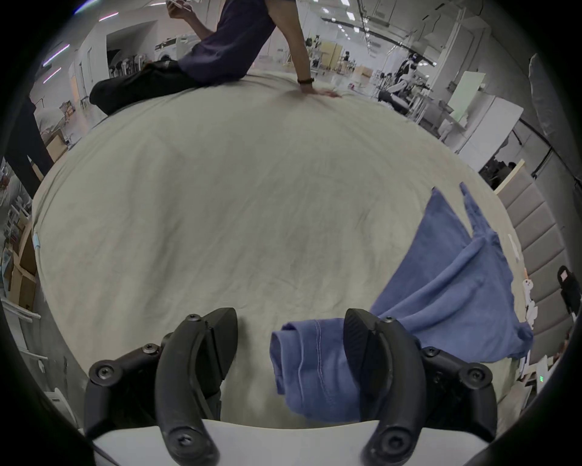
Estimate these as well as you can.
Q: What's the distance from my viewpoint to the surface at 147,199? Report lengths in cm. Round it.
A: Depth: 14 centimetres.
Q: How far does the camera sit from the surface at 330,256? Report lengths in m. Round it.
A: I'd say 0.14 metres.
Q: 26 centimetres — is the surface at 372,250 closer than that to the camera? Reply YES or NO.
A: YES
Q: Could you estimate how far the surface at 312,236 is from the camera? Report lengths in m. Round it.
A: Estimated at 0.15 metres.
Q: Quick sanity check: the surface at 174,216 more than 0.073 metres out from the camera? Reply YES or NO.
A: YES
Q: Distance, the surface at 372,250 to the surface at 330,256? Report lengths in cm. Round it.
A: That's roughly 5 centimetres.
